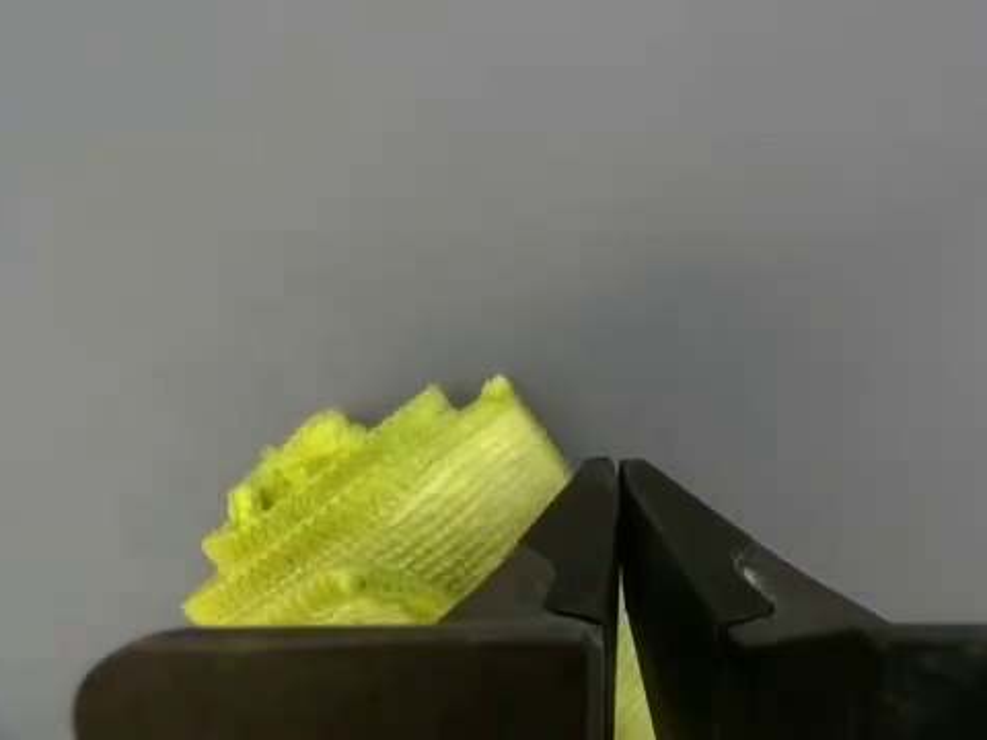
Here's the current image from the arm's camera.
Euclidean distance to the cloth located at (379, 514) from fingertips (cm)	4.2
